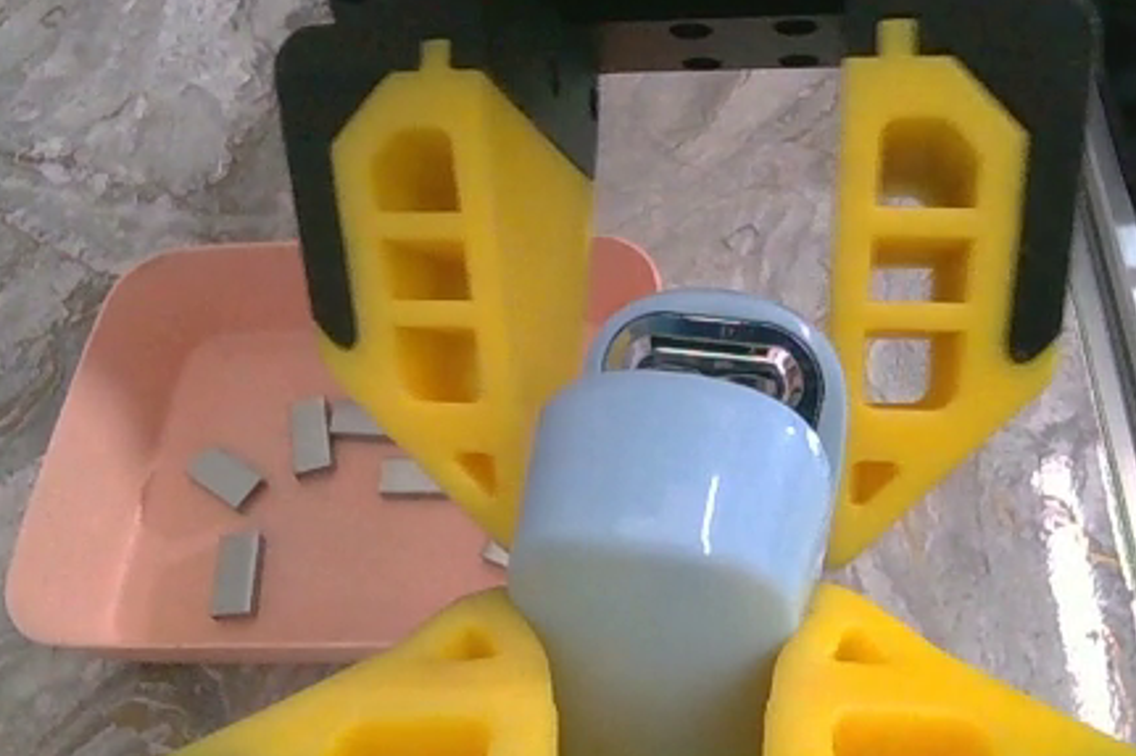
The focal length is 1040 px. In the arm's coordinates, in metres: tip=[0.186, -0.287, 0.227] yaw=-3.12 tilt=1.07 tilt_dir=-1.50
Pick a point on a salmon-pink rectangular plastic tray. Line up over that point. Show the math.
Salmon-pink rectangular plastic tray: pixel (198, 359)
Spot straight below the gripper: (657, 669)
Gap right in the image ≈ -0.183 m
Gap up in the image ≈ 0.164 m
Image right, in the arm's axes = (cos(yaw), sin(yaw)) = (cos(-3.12), sin(-3.12)) = (-1.000, -0.022)
Image up, in the arm's axes = (-sin(yaw), cos(yaw)) = (0.022, -1.000)
Move = gap right × image right + gap up × image up = -0.183 × (-1.000, -0.022) + 0.164 × (0.022, -1.000) = (0.187, -0.160) m
Target = tip + move = (0.186, -0.287) + (0.187, -0.160) = (0.373, -0.447) m
Length of the move = √(0.187² + (-0.160)²) = 0.246 m
Lined up before moving (within 0.02 m)? 0.246 ≥ 0.02, so no
